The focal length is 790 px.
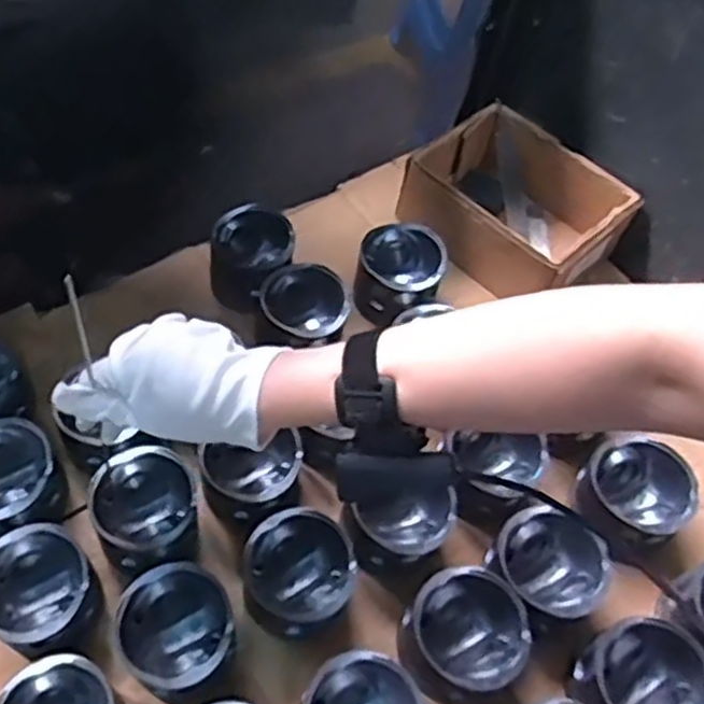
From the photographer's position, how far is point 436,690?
650 mm

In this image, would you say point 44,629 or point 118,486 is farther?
point 118,486

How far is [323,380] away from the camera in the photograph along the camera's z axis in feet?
1.495

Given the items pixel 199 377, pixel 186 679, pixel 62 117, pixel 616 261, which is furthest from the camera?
pixel 616 261

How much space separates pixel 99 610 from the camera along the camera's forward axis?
0.636 metres

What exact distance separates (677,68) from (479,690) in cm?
55.6

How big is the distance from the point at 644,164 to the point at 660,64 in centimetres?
9.9

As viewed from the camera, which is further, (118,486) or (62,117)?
(62,117)

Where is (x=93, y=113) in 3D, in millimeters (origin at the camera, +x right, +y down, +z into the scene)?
(-258, -238, 746)

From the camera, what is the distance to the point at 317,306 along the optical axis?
773 millimetres

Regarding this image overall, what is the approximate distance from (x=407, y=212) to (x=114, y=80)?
13.54 inches

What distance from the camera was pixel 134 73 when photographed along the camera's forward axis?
0.705m

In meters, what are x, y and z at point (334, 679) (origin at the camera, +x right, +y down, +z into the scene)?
(-0.015, 0.231, 0.588)

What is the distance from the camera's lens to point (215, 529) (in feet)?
2.269

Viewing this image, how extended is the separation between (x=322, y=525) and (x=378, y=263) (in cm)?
29.2

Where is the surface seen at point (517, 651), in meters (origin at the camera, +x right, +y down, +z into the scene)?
(0.118, 0.217, 0.619)

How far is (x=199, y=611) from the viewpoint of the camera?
0.626 metres

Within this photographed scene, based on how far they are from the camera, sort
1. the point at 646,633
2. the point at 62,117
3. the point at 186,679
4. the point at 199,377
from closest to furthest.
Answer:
the point at 199,377
the point at 186,679
the point at 646,633
the point at 62,117

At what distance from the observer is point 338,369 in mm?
453

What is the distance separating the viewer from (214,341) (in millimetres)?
505

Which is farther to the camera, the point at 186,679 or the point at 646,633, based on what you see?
the point at 646,633

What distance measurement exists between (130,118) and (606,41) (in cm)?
47.7

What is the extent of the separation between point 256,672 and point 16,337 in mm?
372
